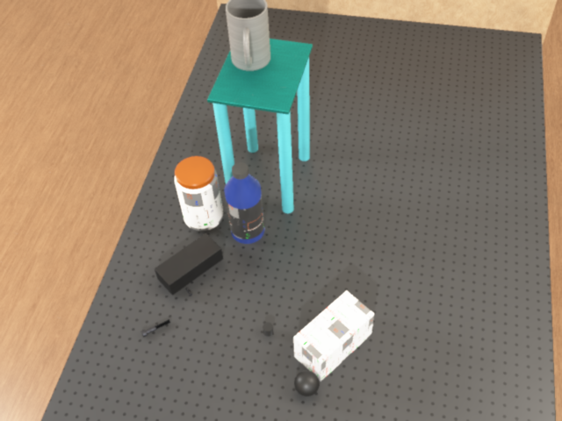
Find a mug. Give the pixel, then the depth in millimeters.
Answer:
[248,33], 1154 millimeters

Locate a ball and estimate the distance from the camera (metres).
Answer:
[306,383], 1.134 metres

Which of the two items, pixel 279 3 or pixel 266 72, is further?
pixel 279 3

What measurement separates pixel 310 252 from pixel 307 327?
22.1cm

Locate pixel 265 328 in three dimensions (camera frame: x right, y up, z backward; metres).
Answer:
(-0.028, -0.211, -1.223)

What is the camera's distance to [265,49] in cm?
121.7

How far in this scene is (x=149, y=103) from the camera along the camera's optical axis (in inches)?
107.40

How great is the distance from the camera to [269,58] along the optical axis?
1243 millimetres

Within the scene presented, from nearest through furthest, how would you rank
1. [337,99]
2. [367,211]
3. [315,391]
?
[315,391] < [367,211] < [337,99]

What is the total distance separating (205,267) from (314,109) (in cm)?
49.6

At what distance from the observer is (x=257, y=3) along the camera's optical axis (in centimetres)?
119.7

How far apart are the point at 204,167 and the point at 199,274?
8.20 inches

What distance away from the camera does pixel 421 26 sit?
5.792 feet

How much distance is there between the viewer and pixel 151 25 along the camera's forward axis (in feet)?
9.961

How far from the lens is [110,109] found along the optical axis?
271.5cm

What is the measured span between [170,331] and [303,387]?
0.274m

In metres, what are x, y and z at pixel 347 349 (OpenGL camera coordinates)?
(0.114, -0.240, -1.179)

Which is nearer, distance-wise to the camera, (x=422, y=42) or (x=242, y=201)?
(x=242, y=201)

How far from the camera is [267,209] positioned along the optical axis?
4.644 ft
